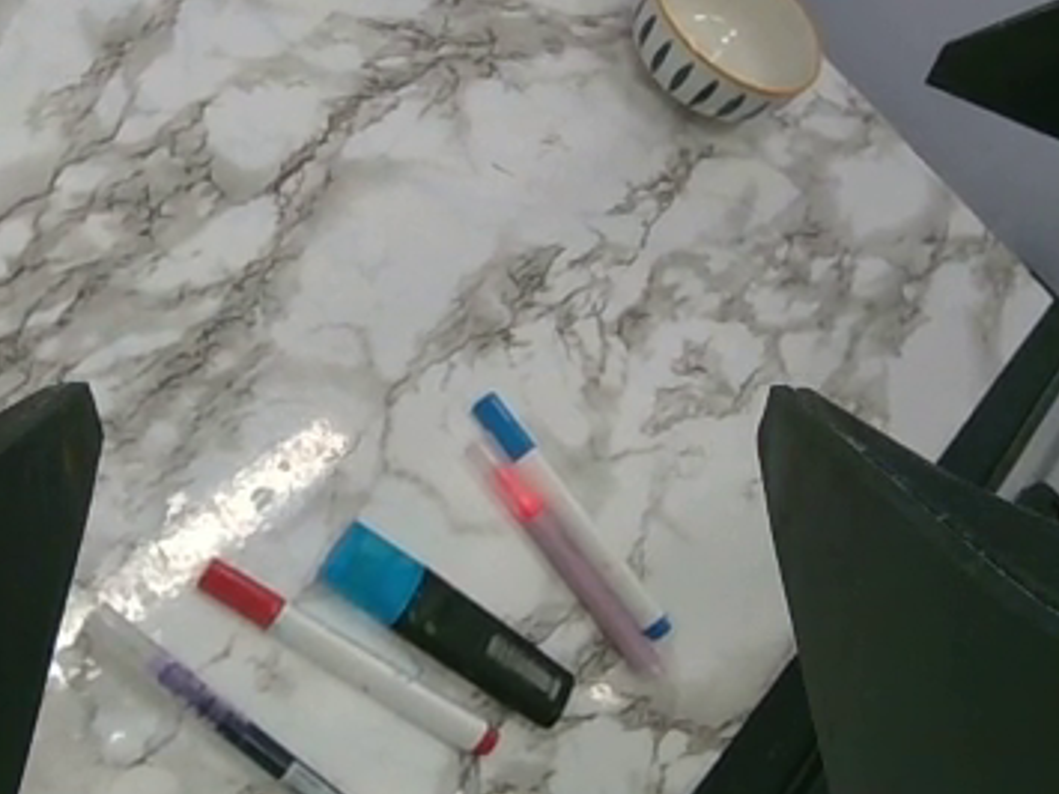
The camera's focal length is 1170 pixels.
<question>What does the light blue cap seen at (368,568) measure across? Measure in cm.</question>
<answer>roughly 3.4 centimeters</answer>
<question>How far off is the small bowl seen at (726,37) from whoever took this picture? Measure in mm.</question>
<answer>roughly 686 millimeters</answer>
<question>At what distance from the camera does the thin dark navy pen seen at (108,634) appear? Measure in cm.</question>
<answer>roughly 39.2 centimeters</answer>
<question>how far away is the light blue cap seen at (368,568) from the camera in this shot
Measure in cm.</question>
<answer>roughly 42.8 centimeters</answer>
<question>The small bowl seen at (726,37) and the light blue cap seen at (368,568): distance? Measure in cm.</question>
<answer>roughly 40.1 centimeters</answer>
